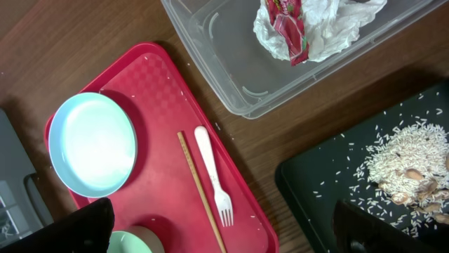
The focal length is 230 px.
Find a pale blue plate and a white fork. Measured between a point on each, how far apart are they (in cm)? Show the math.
Pale blue plate: at (92, 147), depth: about 41.6 cm
White fork: at (222, 197), depth: about 35.6 cm
Difference across the image: about 24.9 cm
Depth difference = 41.6 - 35.6 = 6.0 cm
Total distance = sqrt(difference across the image^2 + depth difference^2) = sqrt(24.9^2 + 6.0^2) = 25.6 cm
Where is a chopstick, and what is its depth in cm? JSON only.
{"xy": [179, 133], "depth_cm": 37.3}
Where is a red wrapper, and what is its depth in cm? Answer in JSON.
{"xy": [289, 21], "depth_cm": 29.3}
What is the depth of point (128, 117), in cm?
38.1
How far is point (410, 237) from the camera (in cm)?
6.4
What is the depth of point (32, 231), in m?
0.405
